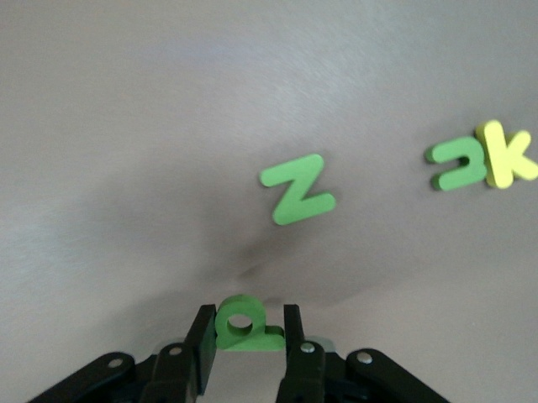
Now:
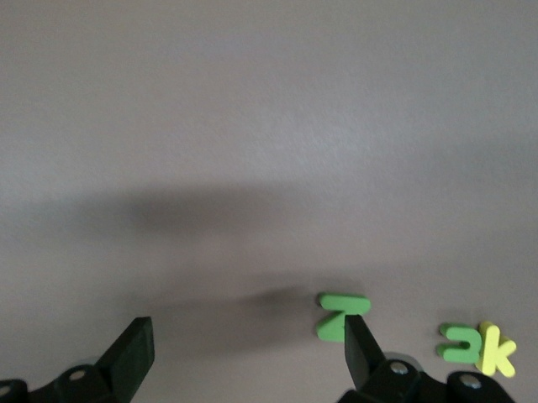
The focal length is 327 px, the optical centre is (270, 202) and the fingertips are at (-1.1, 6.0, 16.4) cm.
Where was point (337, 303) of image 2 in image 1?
[281, 173]
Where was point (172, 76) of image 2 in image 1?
out of view
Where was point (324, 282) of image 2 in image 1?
[258, 157]
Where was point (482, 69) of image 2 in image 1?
out of view
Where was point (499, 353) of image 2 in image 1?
[511, 153]
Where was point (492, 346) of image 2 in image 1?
[498, 149]
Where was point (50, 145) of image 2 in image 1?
out of view
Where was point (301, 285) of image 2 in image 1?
[234, 172]
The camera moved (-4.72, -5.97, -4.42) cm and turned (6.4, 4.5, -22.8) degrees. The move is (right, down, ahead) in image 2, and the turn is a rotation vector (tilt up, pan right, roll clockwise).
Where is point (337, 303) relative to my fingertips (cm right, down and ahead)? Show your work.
In image 1: (281, 173)
Lens distortion: small
Without the rotation = (281, 173) rotated by (-6.4, -4.5, 22.8) degrees = (259, 210)
Shift in y = 210 - 303 = -93 px
Pixels from centre = 210 - 202 = 8 px
Depth = (focal length × move down - pixels from centre × move ahead) / shift = (327 × (-5.97) - 8 × (-4.42)) / (-93) = (-1952.19 - (-35.36)) / (-93) = -1916.83 / (-93) = 20.6 cm
Right of the camera = (x - centre x) × depth / focal length = (337 - 270) × 20.6 / 327 = 4.2 cm
Down from the camera = (y - centre y) × depth / focal length = (303 - 202) × 20.6 / 327 = 6.4 cm
Offset = (right, down, depth) - fingertips = (4.2, 6.4, 20.6) - (-1.1, 6.0, 16.4) = (5.3, 0.4, 4.2) cm
Would closing now pinch that exact spot? no
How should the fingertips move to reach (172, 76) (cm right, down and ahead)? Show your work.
In image 1: out of view, so can't triangulate
Depth by eye ≈ 19.6 cm
Right of the camera = (x - centre x) × depth / focal length = (172 - 270) × 19.6 / 327 = -5.9 cm
Down from the camera = (y - centre y) × depth / focal length = (76 - 202) × 19.6 / 327 = -7.6 cm
Offset = (right, down, depth) - fingertips = (-5.9, -7.6, 19.6) - (-1.1, 6.0, 16.4) = (-4.8, -13.6, 3.2) cm
Would closing now pinch that exact spot? no
